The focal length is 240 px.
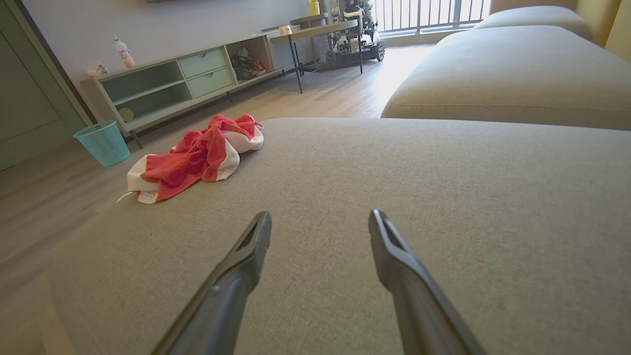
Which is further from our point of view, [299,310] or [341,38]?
[341,38]

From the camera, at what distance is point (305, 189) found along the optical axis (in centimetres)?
27.1

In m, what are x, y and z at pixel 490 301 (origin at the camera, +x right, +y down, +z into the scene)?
(0.105, 0.063, 0.143)

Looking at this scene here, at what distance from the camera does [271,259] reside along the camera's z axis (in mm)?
207

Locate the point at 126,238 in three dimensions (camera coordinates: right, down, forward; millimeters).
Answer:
(-228, 49, 287)

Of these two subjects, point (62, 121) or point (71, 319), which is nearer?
point (71, 319)

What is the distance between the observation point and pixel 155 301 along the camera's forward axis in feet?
0.691

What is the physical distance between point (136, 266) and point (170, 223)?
0.057 m

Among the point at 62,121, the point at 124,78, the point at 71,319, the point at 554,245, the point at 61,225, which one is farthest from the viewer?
the point at 62,121

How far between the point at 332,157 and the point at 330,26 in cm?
221.1

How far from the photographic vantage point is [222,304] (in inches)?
2.55

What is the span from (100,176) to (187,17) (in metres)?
1.599

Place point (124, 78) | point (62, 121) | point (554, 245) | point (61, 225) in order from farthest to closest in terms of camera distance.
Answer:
point (62, 121)
point (124, 78)
point (61, 225)
point (554, 245)

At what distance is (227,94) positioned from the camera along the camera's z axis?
2.539 meters

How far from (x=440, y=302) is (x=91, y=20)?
2.576m

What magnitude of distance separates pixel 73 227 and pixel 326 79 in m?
2.302

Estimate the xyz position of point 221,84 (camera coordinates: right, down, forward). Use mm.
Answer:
(-839, -1002, 2128)

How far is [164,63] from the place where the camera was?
5.753ft

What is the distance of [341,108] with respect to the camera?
5.656ft

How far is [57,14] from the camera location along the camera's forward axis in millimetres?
1460

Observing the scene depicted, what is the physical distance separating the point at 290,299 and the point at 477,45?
110.3cm

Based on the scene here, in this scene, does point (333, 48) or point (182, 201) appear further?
point (333, 48)

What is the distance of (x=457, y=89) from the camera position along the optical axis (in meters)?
0.545
